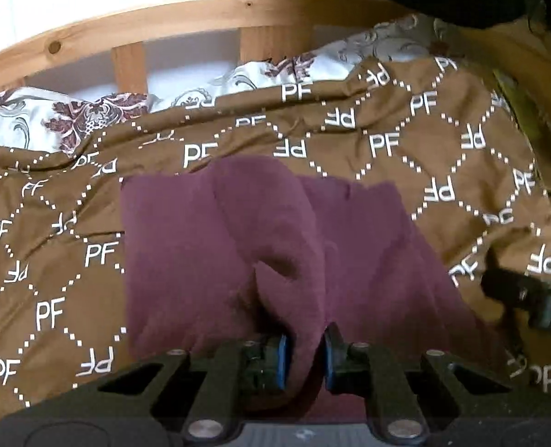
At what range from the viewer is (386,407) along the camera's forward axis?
0.063 meters

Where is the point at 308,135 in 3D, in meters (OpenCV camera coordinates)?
(0.034, -0.094, 0.355)

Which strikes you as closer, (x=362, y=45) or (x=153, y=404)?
(x=153, y=404)

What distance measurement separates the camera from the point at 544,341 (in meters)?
0.188

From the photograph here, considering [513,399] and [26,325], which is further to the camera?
[26,325]

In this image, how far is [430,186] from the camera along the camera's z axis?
31.7 cm

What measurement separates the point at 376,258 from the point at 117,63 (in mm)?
438

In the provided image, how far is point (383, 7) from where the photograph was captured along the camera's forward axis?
47.6 cm

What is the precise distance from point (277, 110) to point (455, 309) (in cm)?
26.4

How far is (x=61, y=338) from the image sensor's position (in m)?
0.235

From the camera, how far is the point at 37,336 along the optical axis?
0.232 meters

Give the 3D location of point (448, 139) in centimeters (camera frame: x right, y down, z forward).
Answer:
(17.9, -9.2, 31.8)

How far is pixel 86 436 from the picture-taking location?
5.0cm

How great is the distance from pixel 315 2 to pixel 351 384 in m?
0.534

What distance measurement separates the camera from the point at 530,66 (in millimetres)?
365

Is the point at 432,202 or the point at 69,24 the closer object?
the point at 432,202

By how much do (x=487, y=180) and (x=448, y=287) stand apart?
0.139 metres

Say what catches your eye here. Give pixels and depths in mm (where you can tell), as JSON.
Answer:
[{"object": "maroon garment", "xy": [192, 251]}, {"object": "white floral-print sheet", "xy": [73, 118], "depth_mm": 410}]
